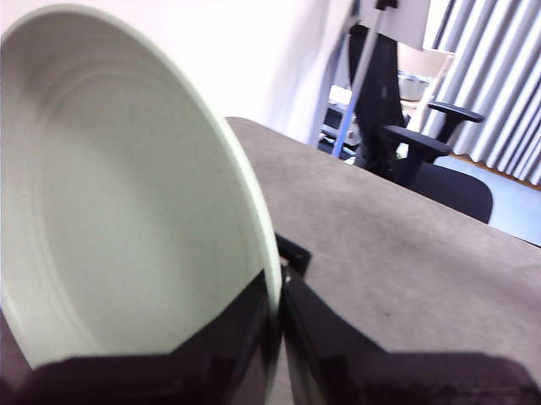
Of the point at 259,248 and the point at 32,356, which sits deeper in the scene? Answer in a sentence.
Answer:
My answer is the point at 32,356.
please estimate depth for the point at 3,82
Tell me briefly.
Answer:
Depth: 16.7 centimeters.
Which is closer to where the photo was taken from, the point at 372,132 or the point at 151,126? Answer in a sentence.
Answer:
The point at 151,126 is closest.
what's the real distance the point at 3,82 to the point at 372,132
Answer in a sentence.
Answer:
I'd say 141.7 centimeters.
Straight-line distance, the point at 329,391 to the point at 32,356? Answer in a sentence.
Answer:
I'd say 18.5 centimeters.
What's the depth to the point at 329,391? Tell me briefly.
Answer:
6.8 centimeters.
